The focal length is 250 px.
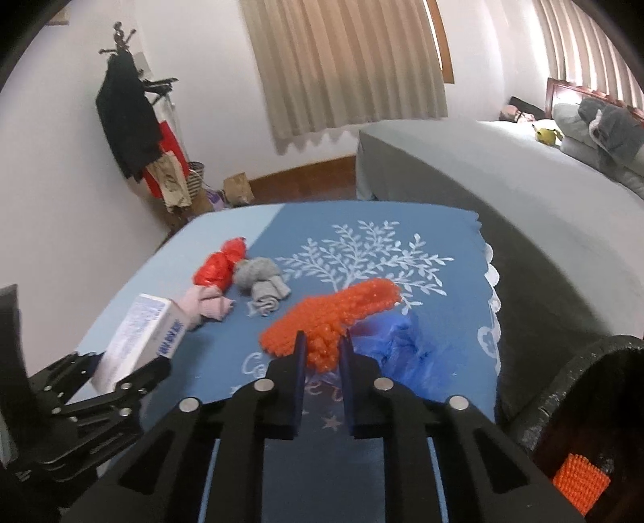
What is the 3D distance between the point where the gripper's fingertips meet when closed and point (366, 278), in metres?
0.141

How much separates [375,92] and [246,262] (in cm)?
203.2

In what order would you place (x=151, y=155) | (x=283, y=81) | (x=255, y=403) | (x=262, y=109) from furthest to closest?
(x=262, y=109), (x=283, y=81), (x=151, y=155), (x=255, y=403)

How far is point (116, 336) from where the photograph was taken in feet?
0.494

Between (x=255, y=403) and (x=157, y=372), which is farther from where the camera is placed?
(x=157, y=372)

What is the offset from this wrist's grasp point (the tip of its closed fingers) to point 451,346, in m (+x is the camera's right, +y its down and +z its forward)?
(0.105, 0.023, 0.048)

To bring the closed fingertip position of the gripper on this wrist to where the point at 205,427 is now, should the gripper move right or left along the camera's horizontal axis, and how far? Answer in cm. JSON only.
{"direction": "left", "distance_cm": 3.8}

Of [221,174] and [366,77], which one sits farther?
[221,174]

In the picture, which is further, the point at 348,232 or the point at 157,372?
the point at 348,232

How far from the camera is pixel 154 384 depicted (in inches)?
5.21

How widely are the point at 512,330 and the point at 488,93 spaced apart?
265.3 centimetres

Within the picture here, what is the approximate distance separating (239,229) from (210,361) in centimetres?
26.6

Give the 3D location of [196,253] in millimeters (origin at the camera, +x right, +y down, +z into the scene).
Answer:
(-224, -38, 400)

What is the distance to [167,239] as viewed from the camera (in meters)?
1.539

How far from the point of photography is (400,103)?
1645 mm

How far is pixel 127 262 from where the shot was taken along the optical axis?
1115 mm

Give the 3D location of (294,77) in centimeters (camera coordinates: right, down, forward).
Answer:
(-21.7, -151.9, 145.7)

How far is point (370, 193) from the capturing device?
155.6 centimetres

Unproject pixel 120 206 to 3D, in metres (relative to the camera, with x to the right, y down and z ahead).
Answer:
(-1.197, -0.405, 1.061)

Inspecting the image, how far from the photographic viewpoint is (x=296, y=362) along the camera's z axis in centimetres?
9.4

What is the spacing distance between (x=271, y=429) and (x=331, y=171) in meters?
2.220

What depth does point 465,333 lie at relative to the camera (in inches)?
7.20

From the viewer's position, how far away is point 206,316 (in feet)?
0.804

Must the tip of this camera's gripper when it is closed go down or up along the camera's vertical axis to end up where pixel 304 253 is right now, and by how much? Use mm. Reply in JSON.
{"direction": "up", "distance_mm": 64}

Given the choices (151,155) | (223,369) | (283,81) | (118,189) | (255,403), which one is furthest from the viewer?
(283,81)

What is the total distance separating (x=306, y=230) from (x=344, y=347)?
277mm

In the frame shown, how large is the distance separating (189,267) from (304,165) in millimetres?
1896
